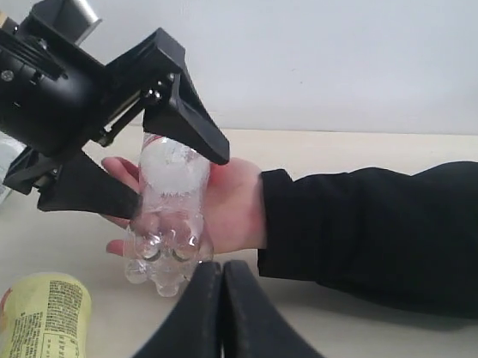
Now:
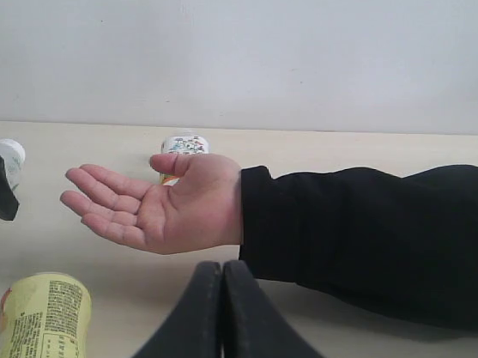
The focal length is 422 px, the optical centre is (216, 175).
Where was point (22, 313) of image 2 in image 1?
[23, 313]
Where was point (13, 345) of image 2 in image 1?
[13, 345]
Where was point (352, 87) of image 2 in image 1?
[354, 85]
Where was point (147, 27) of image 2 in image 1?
[148, 26]
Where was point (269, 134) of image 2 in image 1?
[271, 133]
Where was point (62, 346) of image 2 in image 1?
[62, 346]
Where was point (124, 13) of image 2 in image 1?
[125, 12]
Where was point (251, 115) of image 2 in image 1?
[252, 114]
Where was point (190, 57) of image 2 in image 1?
[191, 56]
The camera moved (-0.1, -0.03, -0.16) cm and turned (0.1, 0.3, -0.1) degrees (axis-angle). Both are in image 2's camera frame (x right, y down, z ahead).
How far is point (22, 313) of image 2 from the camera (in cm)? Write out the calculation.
In image 1: (23, 313)
Lens distortion: small
Corrected for the turn = (23, 313) rotated by (-0.1, -0.3, 0.1) degrees = (20, 314)
Shift in x = 20 - 22 = -2 px, too small to triangulate
Depth by eye ≈ 28.4 cm
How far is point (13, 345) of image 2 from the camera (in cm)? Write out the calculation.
In image 1: (13, 345)
Lens distortion: small
Corrected for the turn = (13, 345) rotated by (-0.1, -0.3, 0.1) degrees = (10, 346)
Shift in x = 10 - 13 = -3 px, too small to triangulate
Depth by eye ≈ 26.3 cm
